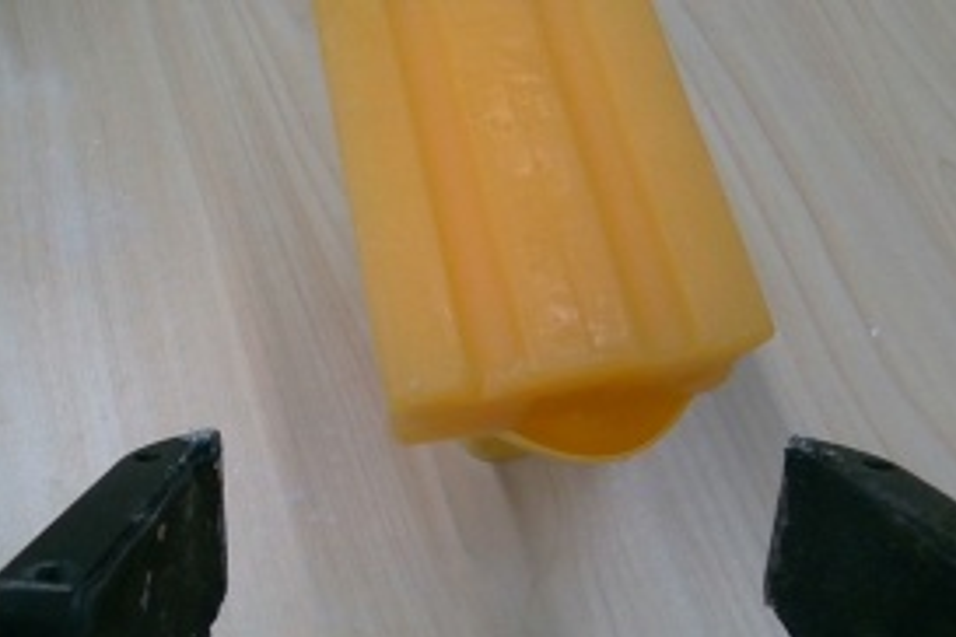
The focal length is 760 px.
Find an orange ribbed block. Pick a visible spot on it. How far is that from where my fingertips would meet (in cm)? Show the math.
Where the fingertips would meet: pixel (482, 463), depth ≈ 11.2 cm
Orange ribbed block: pixel (565, 299), depth ≈ 14.0 cm
Ahead = object depth - fingertip depth = 14.0 - 11.2 = 2.8 cm
Right of the fingertips ≈ 1.8 cm
Down from the fingertips ≈ -2.9 cm
Total distance = √(ahead² + right² + down²) = √(2.8² + 1.8² + (-2.9)²) = 4.4 cm
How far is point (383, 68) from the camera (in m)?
0.16
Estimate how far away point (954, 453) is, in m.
0.22
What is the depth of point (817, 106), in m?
0.26
